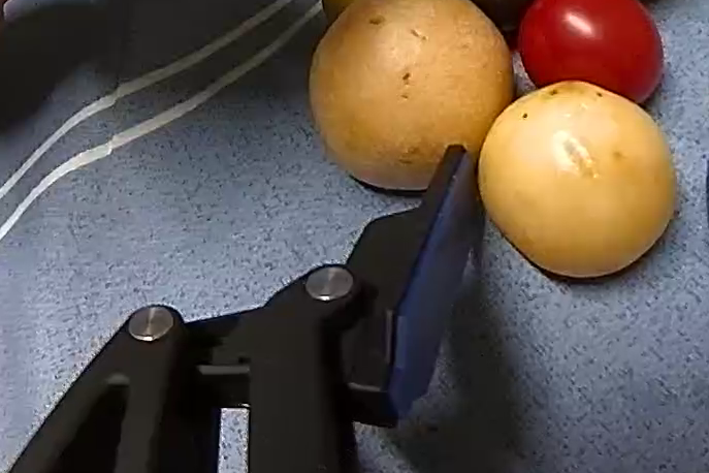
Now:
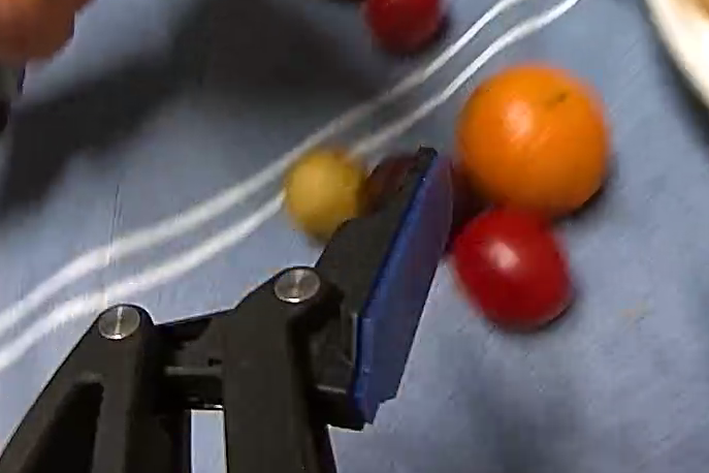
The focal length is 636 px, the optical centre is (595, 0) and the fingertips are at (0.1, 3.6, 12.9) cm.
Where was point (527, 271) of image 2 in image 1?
[615, 36]
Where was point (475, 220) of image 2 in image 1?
out of view
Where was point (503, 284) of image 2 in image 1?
[589, 52]
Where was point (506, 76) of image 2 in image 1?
out of view
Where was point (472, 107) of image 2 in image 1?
out of view
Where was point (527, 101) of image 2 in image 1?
out of view
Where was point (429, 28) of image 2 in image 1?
out of view
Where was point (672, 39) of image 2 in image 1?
out of view
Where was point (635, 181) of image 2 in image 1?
out of view
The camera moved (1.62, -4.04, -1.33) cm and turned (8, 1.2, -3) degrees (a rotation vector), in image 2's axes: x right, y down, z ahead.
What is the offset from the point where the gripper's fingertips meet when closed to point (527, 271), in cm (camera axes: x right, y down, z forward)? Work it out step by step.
Match in image 1: (615, 36)
Lens distortion: too large to triangulate
Depth by eye ≈ 14.3 cm
Right of the camera ≈ -1.6 cm
Down from the camera ≈ 6.5 cm
Offset = (right, down, depth) - fingertips = (-1.6, 6.5, 14.3) - (0.1, 3.6, 12.9) = (-1.7, 2.9, 1.4) cm
Would closing now pinch that exact spot? no
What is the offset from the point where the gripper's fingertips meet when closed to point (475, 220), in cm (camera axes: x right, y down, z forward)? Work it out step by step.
Match in image 1: out of view, so can't triangulate
Depth by eye ≈ 15.6 cm
Right of the camera ≈ -3.1 cm
Down from the camera ≈ 5.7 cm
Offset = (right, down, depth) - fingertips = (-3.1, 5.7, 15.6) - (0.1, 3.6, 12.9) = (-3.2, 2.1, 2.7) cm
Would closing now pinch that exact spot? no
